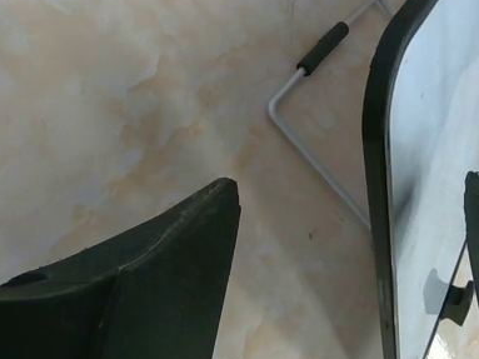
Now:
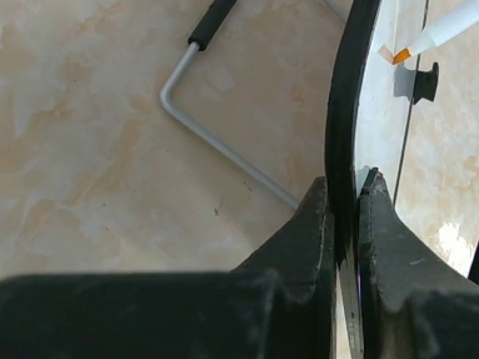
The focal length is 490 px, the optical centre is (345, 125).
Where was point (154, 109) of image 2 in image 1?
[267, 135]
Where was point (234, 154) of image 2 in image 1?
[329, 185]
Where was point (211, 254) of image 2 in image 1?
[303, 274]
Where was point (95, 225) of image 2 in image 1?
hidden
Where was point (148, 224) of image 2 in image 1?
[252, 237]
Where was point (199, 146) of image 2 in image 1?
[300, 174]
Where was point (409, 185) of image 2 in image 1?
out of view
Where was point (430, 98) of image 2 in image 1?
out of view
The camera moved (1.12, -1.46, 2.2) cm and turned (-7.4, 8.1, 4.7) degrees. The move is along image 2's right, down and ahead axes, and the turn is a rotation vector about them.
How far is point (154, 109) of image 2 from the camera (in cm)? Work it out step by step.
In image 1: (267, 135)
Lens distortion: small
With the camera's turn undone = (267, 135) rotated by (7.4, -8.1, -4.7) degrees = (192, 80)
Parallax in x = 192 − 154 = 38 px
Pixels from centre = 192 − 345 = -153 px
Depth = (focal length × move right − pixels from centre × move ahead) ÷ parallax = (490 × 1.12 − (-153) × 2.2) ÷ 38 = (548.8 − (-336.6)) ÷ 38 = 885.4 ÷ 38 = 23.3 cm
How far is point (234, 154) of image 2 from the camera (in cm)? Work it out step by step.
In image 1: (329, 185)
Lens distortion: small
With the camera's turn undone = (329, 185) rotated by (7.4, -8.1, -4.7) degrees = (262, 126)
Parallax in x = 262 − 234 = 28 px
Pixels from centre = 262 − 345 = -83 px
Depth = (focal length × move right − pixels from centre × move ahead) ÷ parallax = (490 × 1.12 − (-83) × 2.2) ÷ 28 = (548.8 − (-182.6)) ÷ 28 = 731.4 ÷ 28 = 26.1 cm
